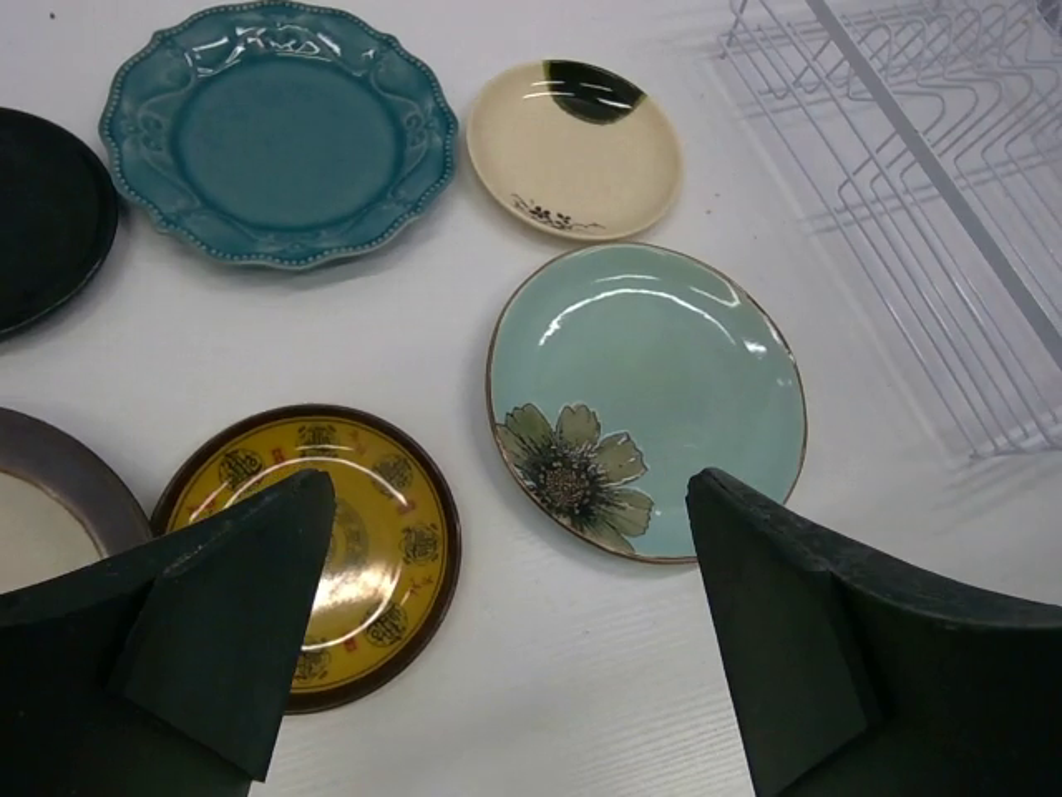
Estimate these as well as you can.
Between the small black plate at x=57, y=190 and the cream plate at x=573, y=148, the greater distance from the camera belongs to the cream plate.
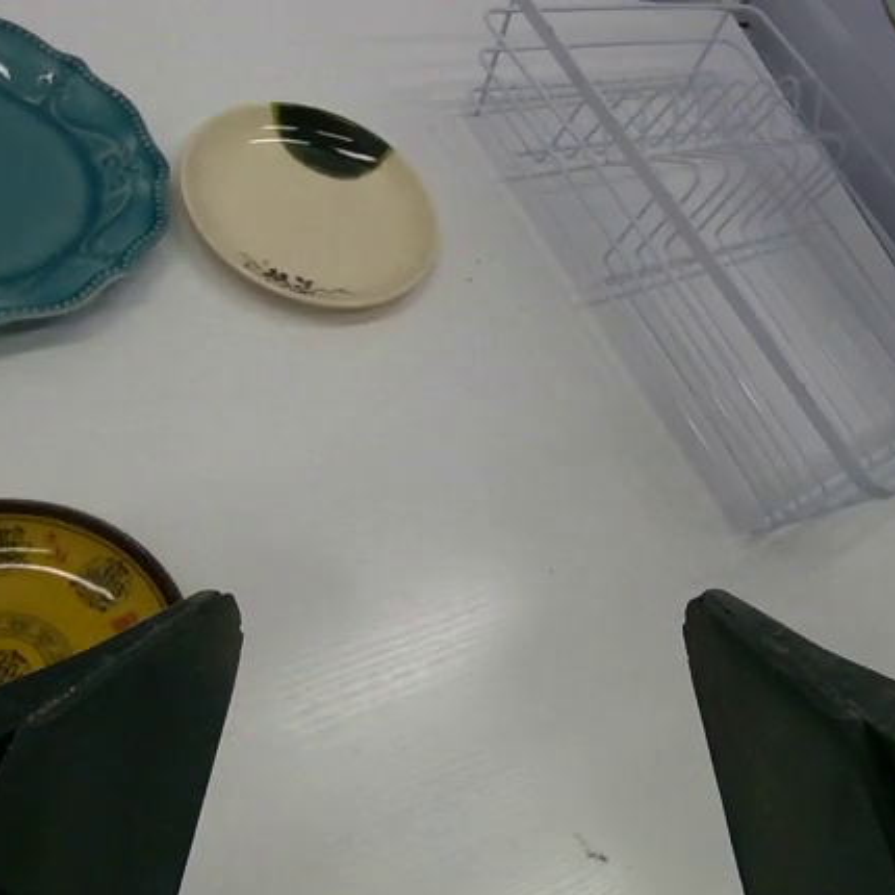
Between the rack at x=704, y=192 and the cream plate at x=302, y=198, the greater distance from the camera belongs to the rack.
